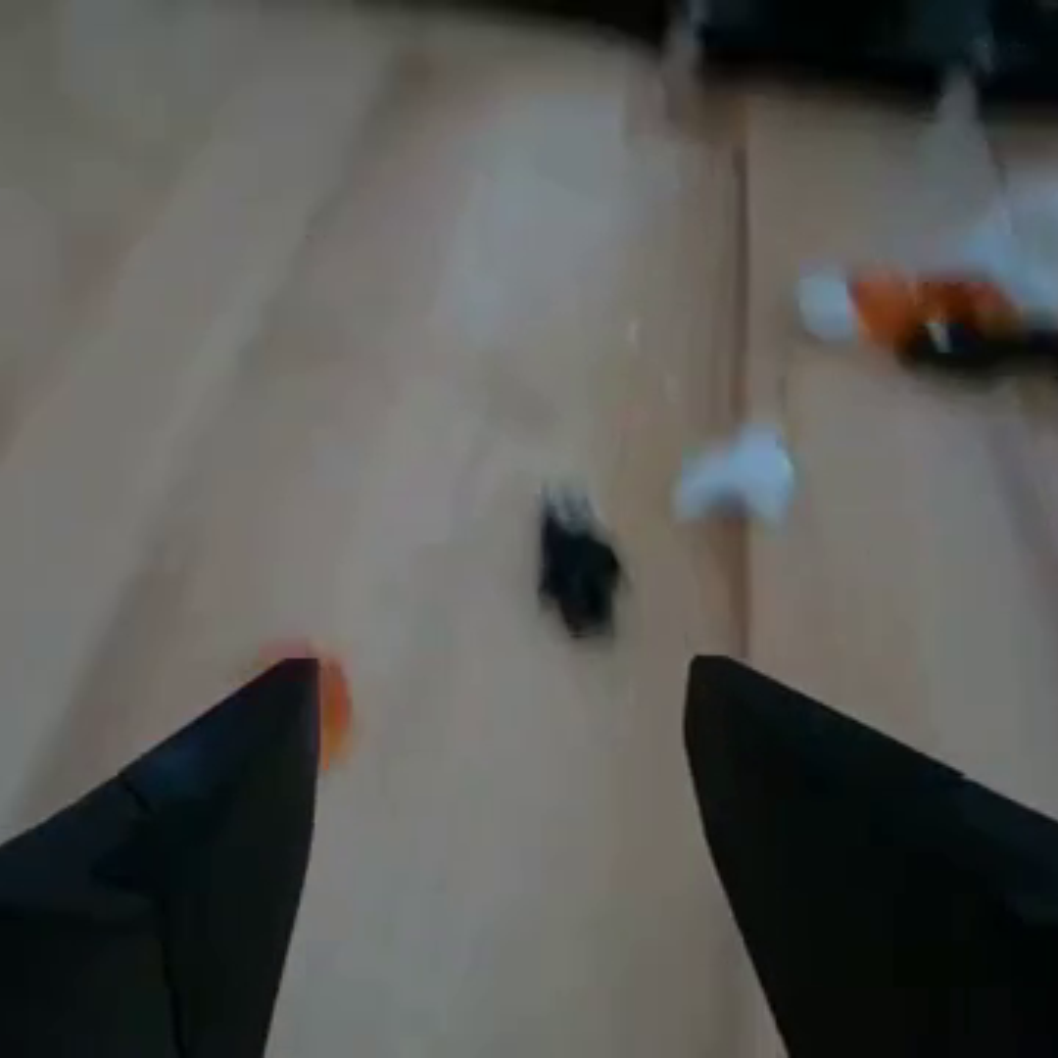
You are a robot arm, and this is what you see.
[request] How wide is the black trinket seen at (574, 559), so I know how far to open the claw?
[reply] 0.7 inches.
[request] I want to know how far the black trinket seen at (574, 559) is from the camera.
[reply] 8.5 inches.
